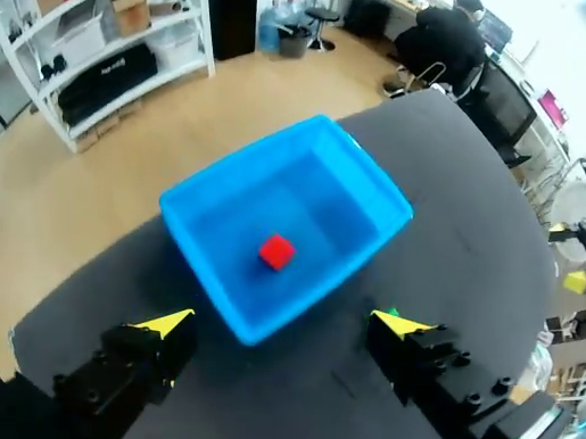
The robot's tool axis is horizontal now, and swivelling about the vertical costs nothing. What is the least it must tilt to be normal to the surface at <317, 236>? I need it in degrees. About 90 deg.
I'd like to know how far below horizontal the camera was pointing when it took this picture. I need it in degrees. About 67 deg.
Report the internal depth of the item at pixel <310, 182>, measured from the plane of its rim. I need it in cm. About 7 centimetres.
